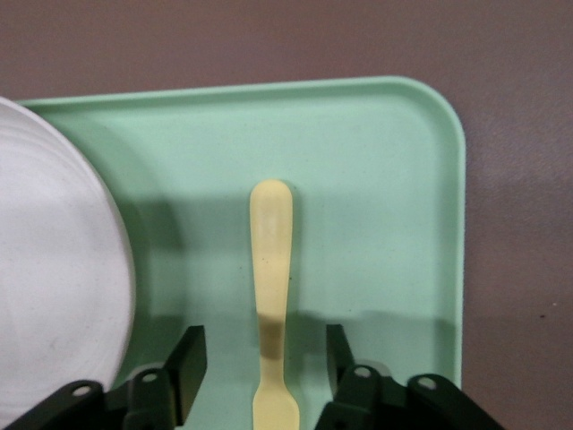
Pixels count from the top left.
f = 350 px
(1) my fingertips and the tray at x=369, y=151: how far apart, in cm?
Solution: 10.4 cm
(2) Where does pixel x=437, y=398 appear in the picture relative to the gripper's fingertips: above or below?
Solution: below
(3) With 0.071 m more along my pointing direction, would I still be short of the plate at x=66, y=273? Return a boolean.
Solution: false
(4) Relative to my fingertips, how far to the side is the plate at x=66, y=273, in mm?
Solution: 113 mm to the left
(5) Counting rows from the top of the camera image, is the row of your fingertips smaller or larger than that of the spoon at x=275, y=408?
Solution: smaller
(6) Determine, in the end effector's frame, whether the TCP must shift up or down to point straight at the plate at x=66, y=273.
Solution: up
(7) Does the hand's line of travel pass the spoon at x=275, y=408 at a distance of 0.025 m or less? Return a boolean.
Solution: false
